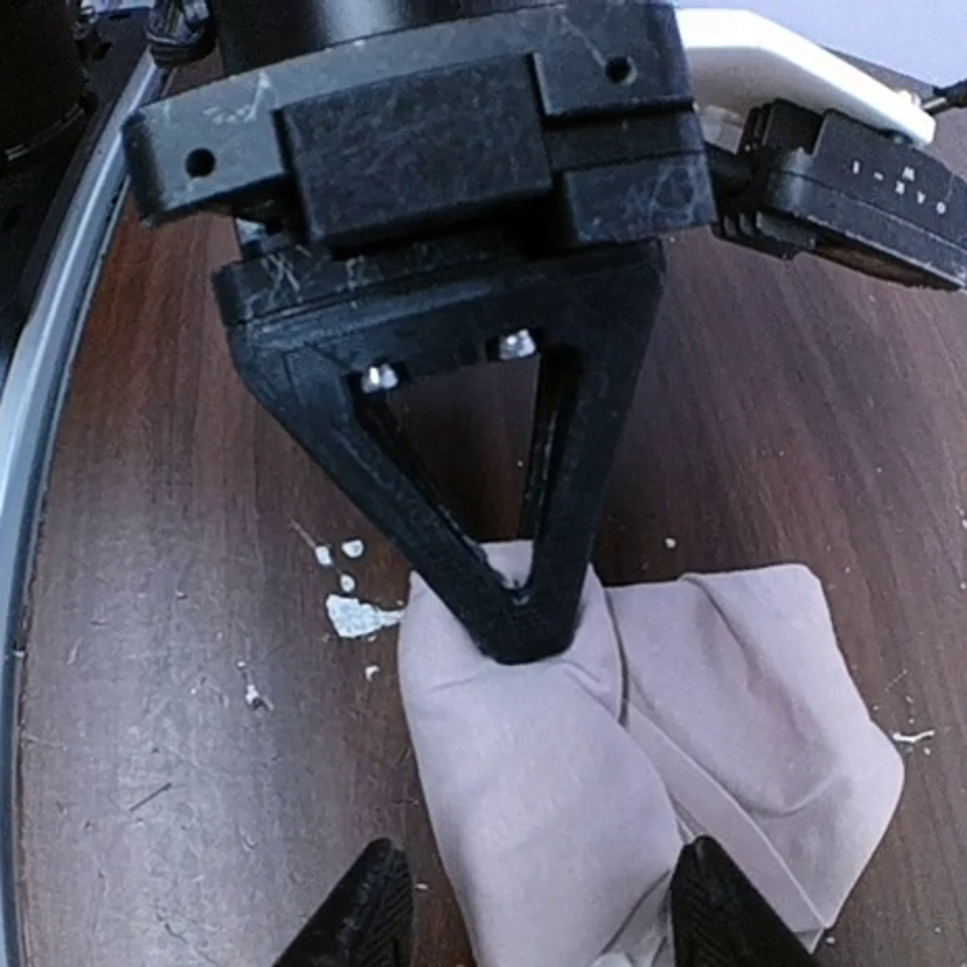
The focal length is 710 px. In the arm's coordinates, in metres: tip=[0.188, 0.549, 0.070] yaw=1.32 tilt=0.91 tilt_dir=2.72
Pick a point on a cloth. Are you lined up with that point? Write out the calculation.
Cloth: at (699, 712)
Going straight down, the gripper lands at: (501, 865)
Error right in the image ≈ 0.051 m
Error up in the image ≈ 0.034 m
Image right, in the arm's axes = (cos(yaw), sin(yaw)) = (cos(1.32), sin(1.32)) = (0.248, 0.969)
Image up, in the arm's axes = (-sin(yaw), cos(yaw)) = (-0.969, 0.248)
Move = error right × image right + error up × image up = 0.051 × (0.248, 0.969) + 0.034 × (-0.969, 0.248) = (-0.020, 0.058) m
New position = tip + move = (0.188, 0.549) + (-0.020, 0.058) = (0.168, 0.607) m
Length of the move = √((-0.020)² + 0.058²) = 0.061 m
Lined up (within 0.02 m)? 0.061 ≥ 0.02, so no
